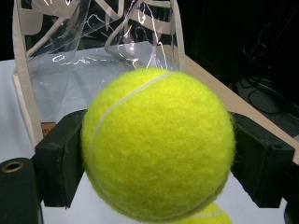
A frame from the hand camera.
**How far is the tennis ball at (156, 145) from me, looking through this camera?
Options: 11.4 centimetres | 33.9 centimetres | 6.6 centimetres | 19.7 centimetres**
6.6 centimetres

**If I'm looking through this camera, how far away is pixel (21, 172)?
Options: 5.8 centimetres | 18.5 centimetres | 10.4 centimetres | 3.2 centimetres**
5.8 centimetres

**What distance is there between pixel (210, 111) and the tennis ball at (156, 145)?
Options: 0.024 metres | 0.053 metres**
0.024 metres

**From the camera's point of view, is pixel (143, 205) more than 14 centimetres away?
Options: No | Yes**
No

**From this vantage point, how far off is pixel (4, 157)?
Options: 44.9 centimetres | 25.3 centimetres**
25.3 centimetres

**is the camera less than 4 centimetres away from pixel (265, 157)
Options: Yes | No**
No

